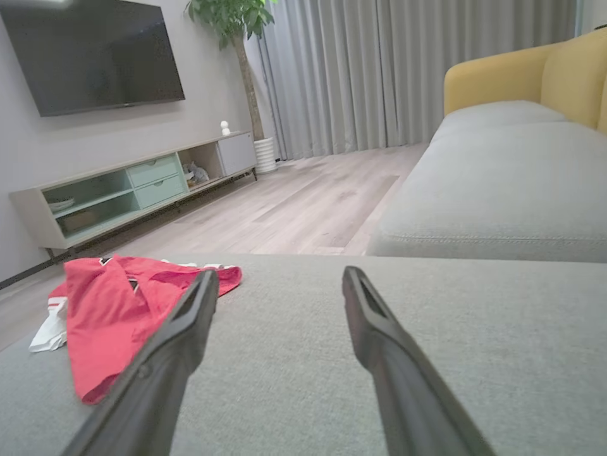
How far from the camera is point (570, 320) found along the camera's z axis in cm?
25.8

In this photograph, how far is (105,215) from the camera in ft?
6.763

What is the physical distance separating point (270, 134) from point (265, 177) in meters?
0.999

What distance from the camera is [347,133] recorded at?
12.230ft

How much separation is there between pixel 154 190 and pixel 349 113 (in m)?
2.367

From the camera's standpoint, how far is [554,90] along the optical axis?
1.814 meters

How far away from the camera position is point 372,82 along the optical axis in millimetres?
3436

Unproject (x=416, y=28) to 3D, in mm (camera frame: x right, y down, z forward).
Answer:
(1046, -1860, 3121)

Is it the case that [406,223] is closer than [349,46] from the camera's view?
Yes

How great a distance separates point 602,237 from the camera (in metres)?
0.468

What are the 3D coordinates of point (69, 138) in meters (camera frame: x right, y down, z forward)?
(-1.550, -0.598, 1.965)

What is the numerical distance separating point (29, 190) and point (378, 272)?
1.966 m

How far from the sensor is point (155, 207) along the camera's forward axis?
2146mm

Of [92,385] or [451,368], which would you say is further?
[92,385]

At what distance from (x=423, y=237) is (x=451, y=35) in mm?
3215

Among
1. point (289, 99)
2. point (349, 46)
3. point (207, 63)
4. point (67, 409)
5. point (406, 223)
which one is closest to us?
point (67, 409)

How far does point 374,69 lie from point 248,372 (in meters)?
3.659

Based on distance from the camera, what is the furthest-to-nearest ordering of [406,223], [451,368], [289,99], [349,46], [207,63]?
1. [289,99]
2. [349,46]
3. [207,63]
4. [406,223]
5. [451,368]

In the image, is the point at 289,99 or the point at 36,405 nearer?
the point at 36,405

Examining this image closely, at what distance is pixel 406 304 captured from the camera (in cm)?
31.0

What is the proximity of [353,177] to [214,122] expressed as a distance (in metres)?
1.568

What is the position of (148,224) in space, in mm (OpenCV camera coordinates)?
(-1207, -29, 2349)

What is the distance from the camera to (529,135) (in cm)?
105.4
